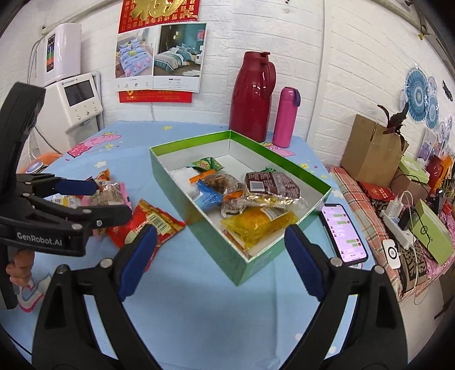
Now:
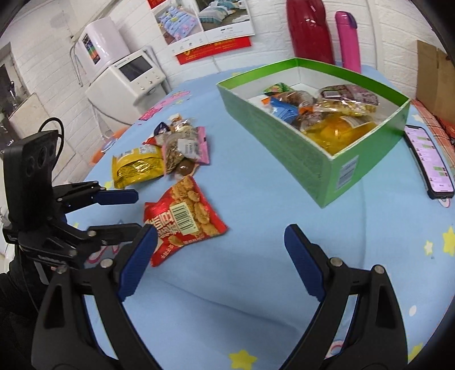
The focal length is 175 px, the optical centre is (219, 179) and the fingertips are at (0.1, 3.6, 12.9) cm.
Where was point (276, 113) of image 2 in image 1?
[201, 198]
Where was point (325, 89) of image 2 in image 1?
[251, 176]
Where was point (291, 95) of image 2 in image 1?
[218, 179]
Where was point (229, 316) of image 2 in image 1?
out of view
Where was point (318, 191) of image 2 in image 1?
[234, 275]
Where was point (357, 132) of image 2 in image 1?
[274, 223]
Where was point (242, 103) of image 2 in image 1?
[170, 180]
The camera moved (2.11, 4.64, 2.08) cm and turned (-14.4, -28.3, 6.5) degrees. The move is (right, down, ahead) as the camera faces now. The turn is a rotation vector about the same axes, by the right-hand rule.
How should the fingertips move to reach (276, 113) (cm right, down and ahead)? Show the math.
In image 1: (201, 198)
Lens distortion: too large to triangulate
Depth ~ 20.7 cm
Right of the camera ~ 7.3 cm
Down from the camera ~ -8.5 cm
From the fingertips = (right, down, depth) - fingertips = (7.3, -8.5, 20.7) - (0.1, 3.6, 12.9) = (7.2, -12.1, 7.8) cm
Between the fingers? no
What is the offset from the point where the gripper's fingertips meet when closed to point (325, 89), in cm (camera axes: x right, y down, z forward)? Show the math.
In image 1: (251, 176)
Lens distortion: too large to triangulate
Depth ~ 18.8 cm
Right of the camera ~ 14.7 cm
Down from the camera ~ -12.5 cm
From the fingertips = (right, down, depth) - fingertips = (14.7, -12.5, 18.8) - (0.1, 3.6, 12.9) = (14.6, -16.1, 5.9) cm
Between the fingers? no
